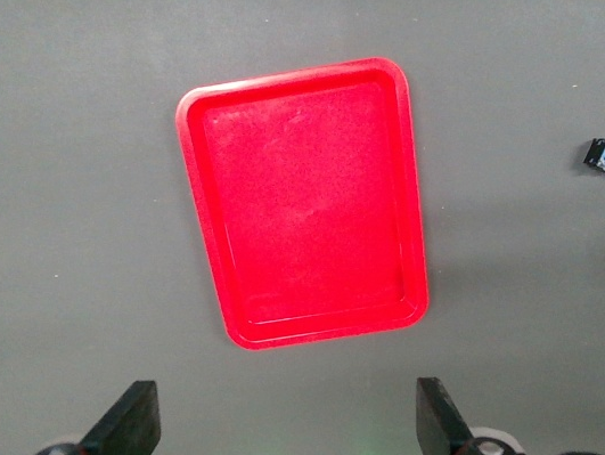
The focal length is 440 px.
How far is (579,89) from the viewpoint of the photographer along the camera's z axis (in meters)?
0.52

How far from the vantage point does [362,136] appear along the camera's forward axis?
53.6cm

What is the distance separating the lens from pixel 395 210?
1.829 feet

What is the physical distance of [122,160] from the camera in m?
0.55

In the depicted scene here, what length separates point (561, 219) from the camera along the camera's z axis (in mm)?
558

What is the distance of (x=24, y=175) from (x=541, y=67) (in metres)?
0.64

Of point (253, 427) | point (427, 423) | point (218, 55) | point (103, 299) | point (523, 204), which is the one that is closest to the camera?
point (427, 423)

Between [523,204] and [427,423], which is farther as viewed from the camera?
[523,204]

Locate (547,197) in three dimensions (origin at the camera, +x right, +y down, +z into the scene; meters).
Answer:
(0.312, -0.038, 0.551)

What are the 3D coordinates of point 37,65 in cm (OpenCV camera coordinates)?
(-30.6, -18.7, 52.2)

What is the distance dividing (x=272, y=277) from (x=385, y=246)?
0.15 meters

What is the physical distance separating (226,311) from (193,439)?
0.23 m

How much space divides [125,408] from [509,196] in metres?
0.54

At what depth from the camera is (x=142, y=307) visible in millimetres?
595

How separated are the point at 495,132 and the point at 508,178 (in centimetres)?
6.0

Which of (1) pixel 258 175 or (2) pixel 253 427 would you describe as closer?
(1) pixel 258 175

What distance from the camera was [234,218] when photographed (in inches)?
22.14

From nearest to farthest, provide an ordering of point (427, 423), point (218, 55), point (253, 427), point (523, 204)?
point (427, 423)
point (218, 55)
point (523, 204)
point (253, 427)

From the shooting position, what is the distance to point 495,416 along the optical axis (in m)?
0.63

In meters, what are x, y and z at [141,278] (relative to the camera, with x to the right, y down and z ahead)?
(-0.211, 0.068, 0.584)

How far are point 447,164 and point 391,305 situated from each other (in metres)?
0.20

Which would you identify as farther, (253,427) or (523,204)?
(253,427)

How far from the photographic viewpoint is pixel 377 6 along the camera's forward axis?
19.73 inches
